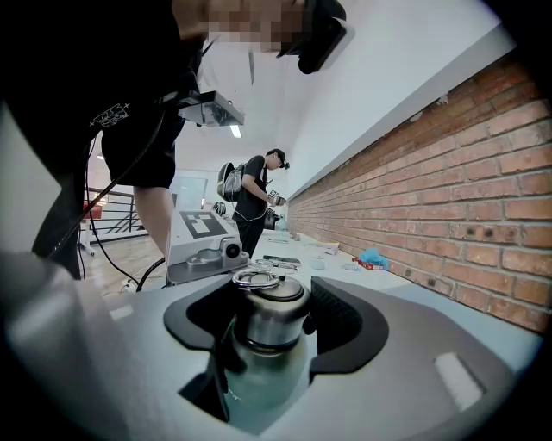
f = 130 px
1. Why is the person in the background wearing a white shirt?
The shirt is black, not white.
2. What's the range from the camera to the point at (366, 183)? Answer in a sentence.
The point at (366, 183) has a depth from the camera of 0.639 m.
3. If you measured from the camera, would the point at (310, 301) or the point at (306, 204) be closer? Answer in a sentence.
Between the point at (310, 301) and the point at (306, 204), the one more in the foreground is the point at (310, 301).
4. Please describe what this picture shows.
A gripper closes around a metal-topped container on a table beside a brick wall, while two people wearing dark clothing and headgear stand nearby.
5. Depth check: which is nearer the camera, the point at (335, 171) or the point at (187, 195)? Answer in a sentence.
The nearer to the camera, of the point at (335, 171) and the point at (187, 195), is the point at (335, 171).
6. Is the lid located at (270, 306) or is the point at (215, 197) the farther one from the camera? Answer in a sentence.
Comparing the point at (215, 197) and the lid located at (270, 306), the more distant object is the point at (215, 197).
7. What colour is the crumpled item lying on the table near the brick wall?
Mainly blue.
